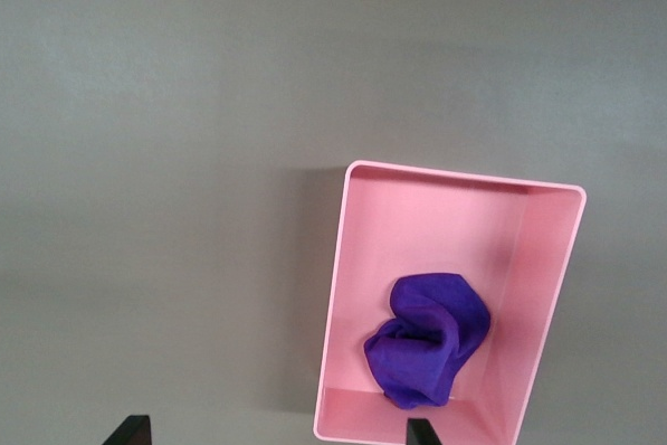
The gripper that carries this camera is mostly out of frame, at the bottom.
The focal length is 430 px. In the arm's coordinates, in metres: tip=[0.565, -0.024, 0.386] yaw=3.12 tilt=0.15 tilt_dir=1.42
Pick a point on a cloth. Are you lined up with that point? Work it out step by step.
Cloth: pixel (417, 352)
Spot straight below the gripper: (305, 236)
Error right in the image ≈ 0.135 m
Error up in the image ≈ -0.136 m
Image right, in the arm's axes = (cos(yaw), sin(yaw)) = (cos(3.12), sin(3.12)) = (-1.000, 0.022)
Image up, in the arm's axes = (-sin(yaw), cos(yaw)) = (-0.022, -1.000)
Move = error right × image right + error up × image up = 0.135 × (-1.000, 0.022) + (-0.136) × (-0.022, -1.000) = (-0.132, 0.139) m
Goal = tip + move = (0.565, -0.024) + (-0.132, 0.139) = (0.433, 0.115) m
Distance to move = √((-0.132)² + 0.139²) = 0.192 m
Lined up (within 0.02 m)? 0.192 ≥ 0.02, so no
